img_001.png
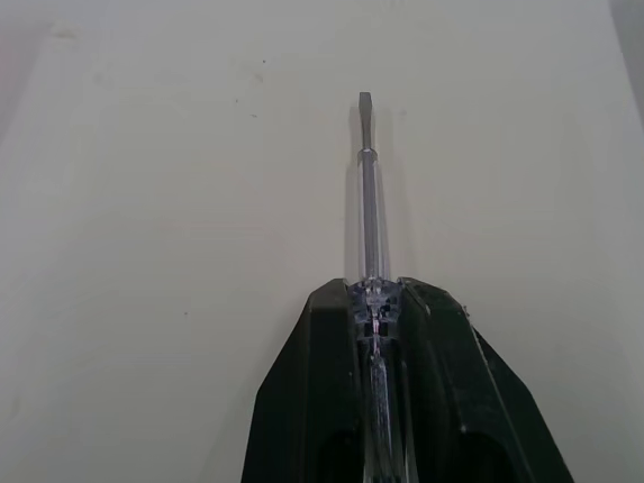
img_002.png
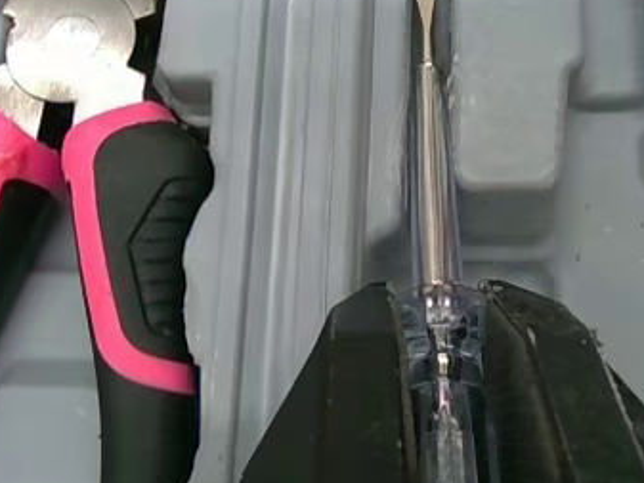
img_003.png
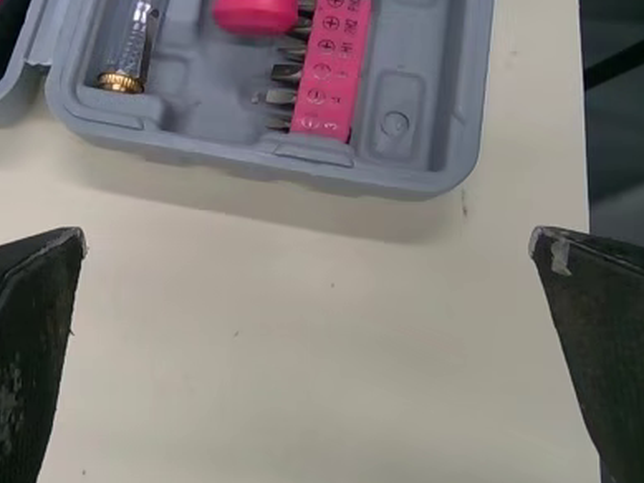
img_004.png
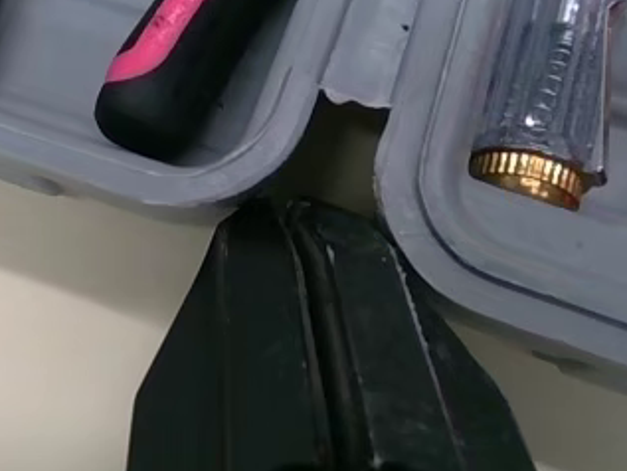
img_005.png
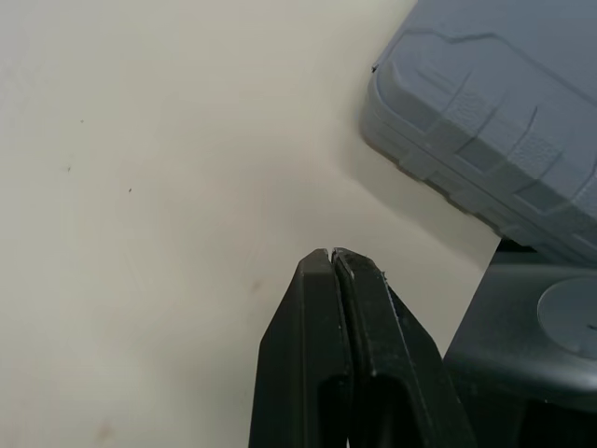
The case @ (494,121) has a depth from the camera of 118 mm.
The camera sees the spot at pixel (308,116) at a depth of 154 mm.
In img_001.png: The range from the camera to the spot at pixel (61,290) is 97 mm.
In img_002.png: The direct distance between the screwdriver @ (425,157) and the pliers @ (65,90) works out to 57 mm.
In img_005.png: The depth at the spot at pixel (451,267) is 150 mm.
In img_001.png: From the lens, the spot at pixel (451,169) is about 111 mm away.
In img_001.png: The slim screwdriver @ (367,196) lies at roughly 106 mm from the camera.
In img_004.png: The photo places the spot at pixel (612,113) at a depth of 98 mm.
